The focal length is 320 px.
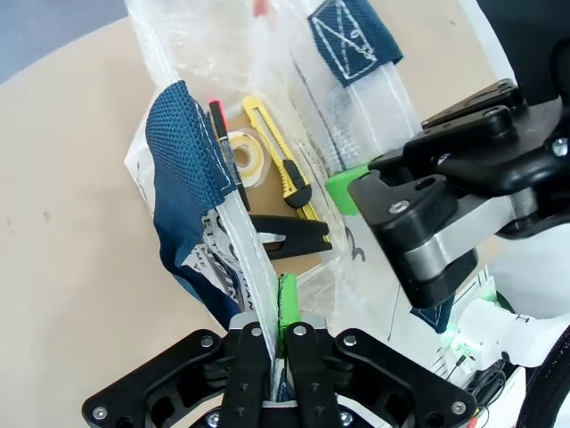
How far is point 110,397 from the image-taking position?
7.3cm

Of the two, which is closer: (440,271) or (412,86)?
(440,271)

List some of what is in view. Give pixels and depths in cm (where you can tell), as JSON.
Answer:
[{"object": "tape roll", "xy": [245, 160]}, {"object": "yellow utility knife", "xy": [280, 160], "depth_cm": 38.2}]

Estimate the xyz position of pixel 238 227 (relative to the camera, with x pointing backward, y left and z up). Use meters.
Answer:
(-0.113, 0.016, -0.003)

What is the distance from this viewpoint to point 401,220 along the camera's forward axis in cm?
6.7

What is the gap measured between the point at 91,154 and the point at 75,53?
13.7 centimetres

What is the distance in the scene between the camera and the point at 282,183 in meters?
0.39

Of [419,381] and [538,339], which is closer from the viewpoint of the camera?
[419,381]

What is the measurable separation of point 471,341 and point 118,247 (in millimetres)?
720

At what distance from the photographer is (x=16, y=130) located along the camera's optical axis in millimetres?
282

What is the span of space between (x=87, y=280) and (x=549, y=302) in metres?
1.26

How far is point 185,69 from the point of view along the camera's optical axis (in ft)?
1.13

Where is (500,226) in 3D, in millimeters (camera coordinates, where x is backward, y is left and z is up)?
(-66, -52, -2)

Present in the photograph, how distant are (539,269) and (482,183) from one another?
3.719 feet

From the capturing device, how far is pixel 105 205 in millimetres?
328

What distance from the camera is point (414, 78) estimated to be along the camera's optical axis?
0.46 metres

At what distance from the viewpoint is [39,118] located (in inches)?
11.51

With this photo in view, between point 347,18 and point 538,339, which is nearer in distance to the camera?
point 347,18
